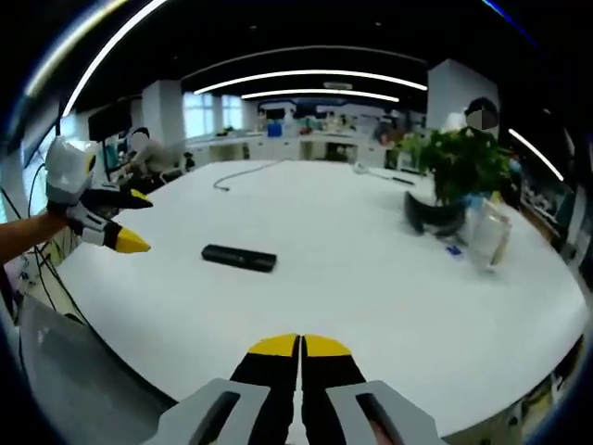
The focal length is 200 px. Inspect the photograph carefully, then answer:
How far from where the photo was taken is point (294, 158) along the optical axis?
2344 millimetres

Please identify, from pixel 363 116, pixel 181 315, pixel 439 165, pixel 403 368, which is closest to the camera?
pixel 403 368

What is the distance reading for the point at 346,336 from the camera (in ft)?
0.728

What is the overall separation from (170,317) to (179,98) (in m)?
4.212

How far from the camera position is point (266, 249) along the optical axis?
377mm

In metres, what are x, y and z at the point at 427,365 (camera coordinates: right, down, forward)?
(0.164, 0.161, 0.168)

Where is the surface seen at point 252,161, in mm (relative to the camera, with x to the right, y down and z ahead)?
(-277, -467, 1105)

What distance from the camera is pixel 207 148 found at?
7.831 ft

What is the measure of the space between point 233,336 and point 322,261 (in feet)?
0.651

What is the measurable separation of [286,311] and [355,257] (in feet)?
0.557

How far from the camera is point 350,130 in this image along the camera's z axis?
349.9 centimetres

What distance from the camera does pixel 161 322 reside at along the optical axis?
0.223 m

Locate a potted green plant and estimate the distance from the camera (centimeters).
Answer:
(456, 171), 34.3 centimeters

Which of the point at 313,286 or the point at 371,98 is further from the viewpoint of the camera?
the point at 371,98

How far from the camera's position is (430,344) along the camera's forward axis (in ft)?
0.632

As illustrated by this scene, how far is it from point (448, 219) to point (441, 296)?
231 millimetres

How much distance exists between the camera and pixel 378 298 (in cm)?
27.1

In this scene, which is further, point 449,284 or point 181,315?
point 449,284

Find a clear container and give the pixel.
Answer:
(488, 236)
